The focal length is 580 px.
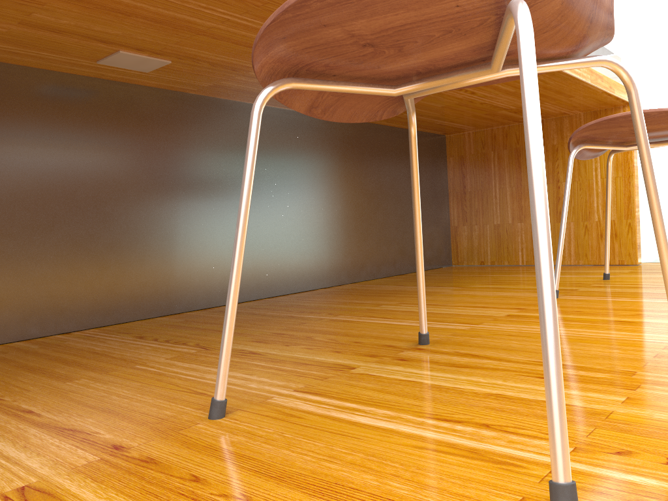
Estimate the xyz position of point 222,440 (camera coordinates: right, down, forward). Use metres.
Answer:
(-0.10, 0.18, 0.54)

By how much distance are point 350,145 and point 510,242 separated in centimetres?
80

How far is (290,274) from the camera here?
5.73 ft

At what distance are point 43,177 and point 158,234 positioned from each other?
29 cm

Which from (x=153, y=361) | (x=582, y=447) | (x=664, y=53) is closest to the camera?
(x=582, y=447)

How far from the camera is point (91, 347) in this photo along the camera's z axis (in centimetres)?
106

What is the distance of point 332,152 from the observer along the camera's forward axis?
6.24 feet

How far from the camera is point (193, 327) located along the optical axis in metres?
1.21

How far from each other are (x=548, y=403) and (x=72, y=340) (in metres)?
1.01

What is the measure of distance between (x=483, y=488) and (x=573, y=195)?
1928mm

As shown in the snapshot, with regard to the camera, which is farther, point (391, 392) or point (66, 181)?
point (66, 181)

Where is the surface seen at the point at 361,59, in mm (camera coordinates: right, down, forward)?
(27, -193, 584)

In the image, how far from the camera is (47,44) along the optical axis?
3.48 ft

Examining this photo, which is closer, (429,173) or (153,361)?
(153,361)

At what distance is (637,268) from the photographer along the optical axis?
1915 mm

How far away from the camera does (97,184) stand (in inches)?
50.9

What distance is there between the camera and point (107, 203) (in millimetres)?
1310

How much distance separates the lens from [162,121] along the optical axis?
142 centimetres

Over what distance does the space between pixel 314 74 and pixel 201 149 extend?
93 cm

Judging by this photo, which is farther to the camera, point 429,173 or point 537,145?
point 429,173

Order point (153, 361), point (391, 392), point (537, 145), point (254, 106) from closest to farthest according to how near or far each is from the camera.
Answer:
point (537, 145), point (254, 106), point (391, 392), point (153, 361)

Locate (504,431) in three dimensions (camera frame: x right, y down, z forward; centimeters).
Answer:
(15, 16, 52)

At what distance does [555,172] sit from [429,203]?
49cm
